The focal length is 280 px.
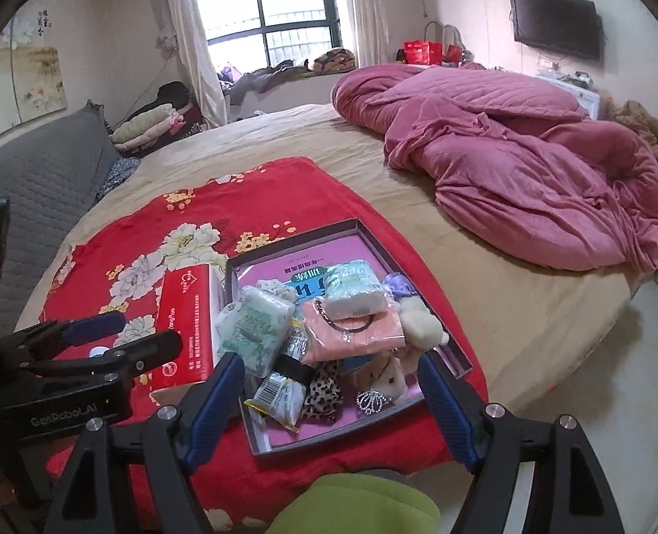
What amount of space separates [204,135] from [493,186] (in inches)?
66.28

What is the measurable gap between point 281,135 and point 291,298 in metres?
1.025

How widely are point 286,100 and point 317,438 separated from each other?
309.5cm

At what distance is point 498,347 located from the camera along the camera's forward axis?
0.283 m

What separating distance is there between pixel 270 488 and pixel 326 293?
204 millimetres

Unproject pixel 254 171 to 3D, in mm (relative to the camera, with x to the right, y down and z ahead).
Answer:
(-216, -281, 757)

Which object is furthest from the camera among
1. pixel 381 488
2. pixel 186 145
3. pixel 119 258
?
pixel 186 145

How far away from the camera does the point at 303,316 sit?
260mm

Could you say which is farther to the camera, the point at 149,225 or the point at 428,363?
the point at 149,225

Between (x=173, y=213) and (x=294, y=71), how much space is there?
263.8cm

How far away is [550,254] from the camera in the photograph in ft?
1.111

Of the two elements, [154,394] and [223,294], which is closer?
[154,394]

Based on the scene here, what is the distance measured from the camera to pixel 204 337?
0.249m

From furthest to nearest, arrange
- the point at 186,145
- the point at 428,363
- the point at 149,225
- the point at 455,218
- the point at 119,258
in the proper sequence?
1. the point at 186,145
2. the point at 149,225
3. the point at 119,258
4. the point at 455,218
5. the point at 428,363

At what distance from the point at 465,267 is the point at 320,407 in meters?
0.293

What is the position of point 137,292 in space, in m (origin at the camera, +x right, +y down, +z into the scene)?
(-0.371, 0.045, 0.443)

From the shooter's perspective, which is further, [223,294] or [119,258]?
[119,258]

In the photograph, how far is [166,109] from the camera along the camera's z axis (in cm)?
151.0

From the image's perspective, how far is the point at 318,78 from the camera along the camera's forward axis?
2516 mm

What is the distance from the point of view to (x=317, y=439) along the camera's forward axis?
21.0cm

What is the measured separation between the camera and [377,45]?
7.547 ft

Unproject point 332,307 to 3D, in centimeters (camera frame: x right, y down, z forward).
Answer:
(0.3, 3.6, 24.7)

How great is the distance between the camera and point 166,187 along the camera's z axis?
869mm
